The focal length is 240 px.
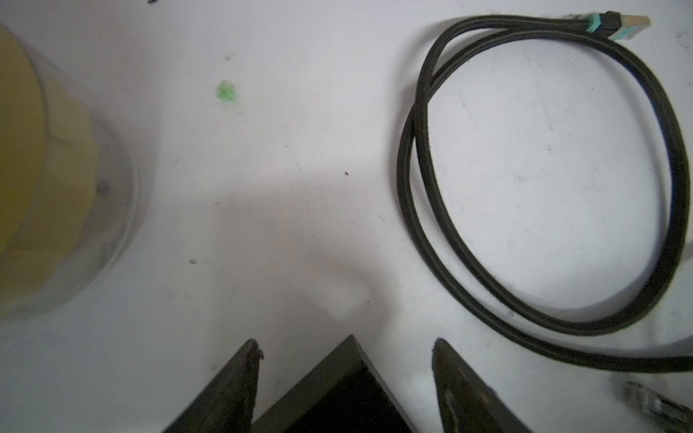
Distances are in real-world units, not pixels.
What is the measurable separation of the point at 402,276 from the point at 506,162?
87 mm

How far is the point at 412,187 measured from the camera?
0.130m

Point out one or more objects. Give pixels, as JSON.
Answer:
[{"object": "switch", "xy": [338, 389]}, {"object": "black cable coil", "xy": [544, 187]}]

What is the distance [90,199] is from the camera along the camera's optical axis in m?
0.091

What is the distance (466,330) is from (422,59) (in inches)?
5.59

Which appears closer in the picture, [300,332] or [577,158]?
[300,332]

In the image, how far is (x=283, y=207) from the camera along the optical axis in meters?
0.121

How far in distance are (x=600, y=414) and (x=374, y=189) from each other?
0.154 metres

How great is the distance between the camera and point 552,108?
0.150 m

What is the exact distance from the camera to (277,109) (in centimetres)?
12.9

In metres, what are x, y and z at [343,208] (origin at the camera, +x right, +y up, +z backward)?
(-0.001, 0.001, -0.124)

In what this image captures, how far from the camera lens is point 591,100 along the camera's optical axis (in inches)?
6.07

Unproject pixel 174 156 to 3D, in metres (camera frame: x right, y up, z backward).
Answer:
(-0.083, 0.025, -0.119)

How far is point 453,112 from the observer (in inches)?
5.55

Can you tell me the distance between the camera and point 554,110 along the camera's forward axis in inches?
5.89

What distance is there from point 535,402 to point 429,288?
0.072 meters

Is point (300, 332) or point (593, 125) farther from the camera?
point (593, 125)

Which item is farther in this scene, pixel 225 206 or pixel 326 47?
pixel 326 47
